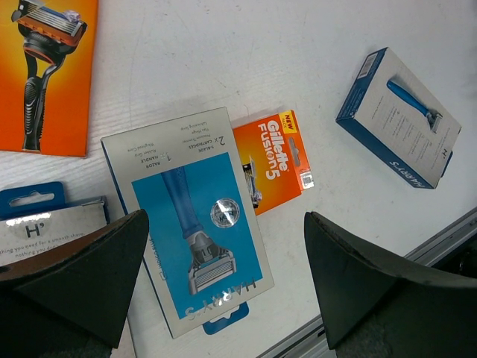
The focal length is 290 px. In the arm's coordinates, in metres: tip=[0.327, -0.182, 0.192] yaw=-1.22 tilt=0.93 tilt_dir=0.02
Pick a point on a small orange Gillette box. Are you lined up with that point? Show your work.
Small orange Gillette box: pixel (273, 159)
Going straight down, the gripper lands at: (179, 198)
Gap right in the image ≈ 0.114 m
Gap up in the image ≈ 0.038 m
Image right, in the arm's axes = (cos(yaw), sin(yaw)) = (cos(-1.22), sin(-1.22)) = (0.344, -0.939)
Image up, in the arm's axes = (-sin(yaw), cos(yaw)) = (0.939, 0.344)
Move = gap right × image right + gap up × image up = 0.114 × (0.344, -0.939) + 0.038 × (0.939, 0.344) = (0.075, -0.094) m
Goal = tip + move = (0.327, -0.182) + (0.075, -0.094) = (0.402, -0.276) m
Distance to move = √(0.075² + (-0.094)²) = 0.120 m
Lined up (within 0.02 m)? 0.120 ≥ 0.02, so no
